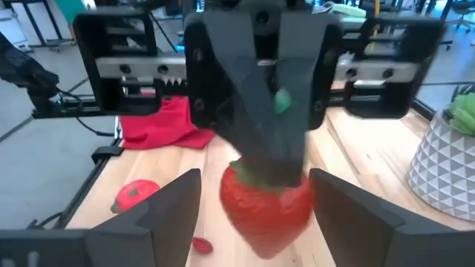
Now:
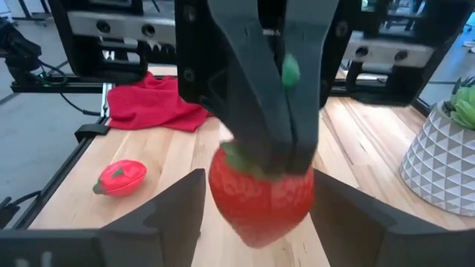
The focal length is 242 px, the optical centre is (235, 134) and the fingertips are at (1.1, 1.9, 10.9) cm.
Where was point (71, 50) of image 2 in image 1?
[98, 90]
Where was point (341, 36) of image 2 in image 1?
[328, 64]
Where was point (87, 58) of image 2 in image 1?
[109, 94]
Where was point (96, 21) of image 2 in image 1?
[119, 65]
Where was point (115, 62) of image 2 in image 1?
[134, 97]
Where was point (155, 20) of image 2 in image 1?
[168, 60]
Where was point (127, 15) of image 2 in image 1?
[144, 57]
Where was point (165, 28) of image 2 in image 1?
[177, 67]
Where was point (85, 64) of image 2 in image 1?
[108, 100]
